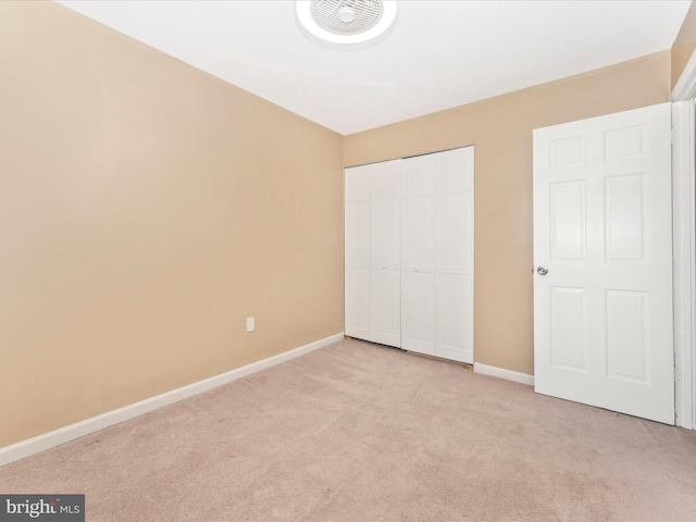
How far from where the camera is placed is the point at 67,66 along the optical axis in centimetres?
191

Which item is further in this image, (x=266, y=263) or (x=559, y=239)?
(x=266, y=263)

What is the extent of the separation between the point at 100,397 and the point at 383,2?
2810mm

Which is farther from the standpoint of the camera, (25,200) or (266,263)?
(266,263)

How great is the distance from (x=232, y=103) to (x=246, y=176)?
0.60 metres

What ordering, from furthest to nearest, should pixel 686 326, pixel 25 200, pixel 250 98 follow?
1. pixel 250 98
2. pixel 686 326
3. pixel 25 200

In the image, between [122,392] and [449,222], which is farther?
[449,222]

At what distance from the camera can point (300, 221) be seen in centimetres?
343

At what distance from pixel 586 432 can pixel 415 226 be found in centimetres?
215

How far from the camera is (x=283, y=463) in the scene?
1728 millimetres

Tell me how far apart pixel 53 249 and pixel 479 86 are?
324 cm

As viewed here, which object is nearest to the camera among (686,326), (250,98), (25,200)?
(25,200)

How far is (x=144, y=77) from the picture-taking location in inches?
87.5

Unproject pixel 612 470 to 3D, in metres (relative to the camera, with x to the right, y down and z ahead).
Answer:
(1.36, 1.07, 1.68)

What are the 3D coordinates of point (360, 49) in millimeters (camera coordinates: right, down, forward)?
(85, -1445, 2234)

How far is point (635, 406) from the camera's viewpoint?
2227 mm

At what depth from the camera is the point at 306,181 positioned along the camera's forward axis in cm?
349

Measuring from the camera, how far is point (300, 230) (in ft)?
11.3

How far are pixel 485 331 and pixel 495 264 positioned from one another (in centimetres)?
62

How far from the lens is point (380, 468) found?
169 centimetres

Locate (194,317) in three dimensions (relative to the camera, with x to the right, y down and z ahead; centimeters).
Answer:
(-119, 43, 253)

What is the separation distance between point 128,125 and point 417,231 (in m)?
2.58

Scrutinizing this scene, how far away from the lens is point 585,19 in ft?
6.45
